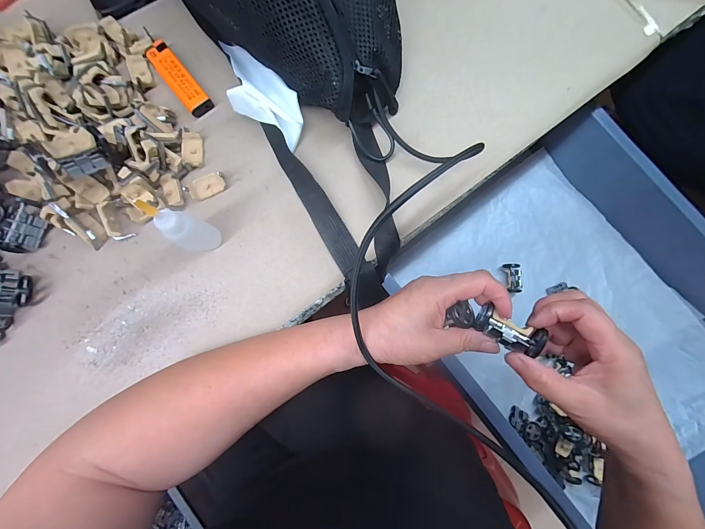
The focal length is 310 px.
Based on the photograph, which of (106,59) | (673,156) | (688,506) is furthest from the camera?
(673,156)

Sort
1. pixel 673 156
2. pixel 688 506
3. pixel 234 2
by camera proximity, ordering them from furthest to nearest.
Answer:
pixel 673 156
pixel 234 2
pixel 688 506

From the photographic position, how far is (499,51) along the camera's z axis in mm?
318

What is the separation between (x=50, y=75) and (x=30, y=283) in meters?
0.188

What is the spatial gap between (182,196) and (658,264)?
71.3 centimetres

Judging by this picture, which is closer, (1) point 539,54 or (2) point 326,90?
(2) point 326,90

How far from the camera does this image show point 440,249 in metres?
0.544

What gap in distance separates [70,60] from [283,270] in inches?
11.14

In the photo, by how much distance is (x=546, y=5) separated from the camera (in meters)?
0.322

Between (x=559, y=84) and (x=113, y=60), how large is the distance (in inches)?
17.24

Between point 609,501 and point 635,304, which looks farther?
point 635,304

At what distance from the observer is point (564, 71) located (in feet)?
1.011

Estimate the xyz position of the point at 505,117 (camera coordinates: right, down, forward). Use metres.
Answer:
(0.148, -0.143, 0.304)

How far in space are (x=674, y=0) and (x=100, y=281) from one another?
0.626 metres

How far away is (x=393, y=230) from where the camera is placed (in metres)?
0.272

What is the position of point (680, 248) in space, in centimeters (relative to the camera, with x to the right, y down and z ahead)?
(51.3, -2.6, 48.8)

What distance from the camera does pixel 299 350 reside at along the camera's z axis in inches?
9.25

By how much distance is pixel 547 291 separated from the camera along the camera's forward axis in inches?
21.32

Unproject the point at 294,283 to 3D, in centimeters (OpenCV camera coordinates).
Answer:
(-5.2, 1.7, 28.0)

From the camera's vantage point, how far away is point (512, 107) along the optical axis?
0.306 m

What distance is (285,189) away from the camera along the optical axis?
29.4 cm

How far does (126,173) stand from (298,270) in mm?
166

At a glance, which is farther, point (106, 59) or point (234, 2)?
point (106, 59)
